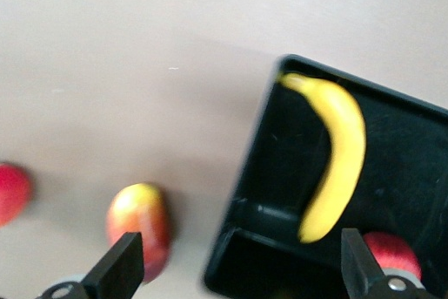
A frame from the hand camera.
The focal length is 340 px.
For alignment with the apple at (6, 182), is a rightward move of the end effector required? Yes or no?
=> No.
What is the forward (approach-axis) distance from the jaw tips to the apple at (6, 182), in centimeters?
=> 22.6 cm.
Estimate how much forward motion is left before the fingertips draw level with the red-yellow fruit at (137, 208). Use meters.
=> 0.210 m.
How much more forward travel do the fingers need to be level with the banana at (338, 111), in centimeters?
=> 18.6 cm.
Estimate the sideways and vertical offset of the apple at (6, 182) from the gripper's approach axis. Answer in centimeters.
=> 29.5 cm to the left / 4.3 cm down.
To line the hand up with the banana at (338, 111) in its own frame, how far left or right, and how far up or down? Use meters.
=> 0.085 m to the right / 0.045 m up.
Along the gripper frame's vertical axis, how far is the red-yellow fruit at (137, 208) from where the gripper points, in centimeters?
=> 6.8 cm down.
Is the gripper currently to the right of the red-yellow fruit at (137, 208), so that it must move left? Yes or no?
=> Yes.
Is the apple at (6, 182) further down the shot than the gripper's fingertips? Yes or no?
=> No.
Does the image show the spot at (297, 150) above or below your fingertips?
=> Above.
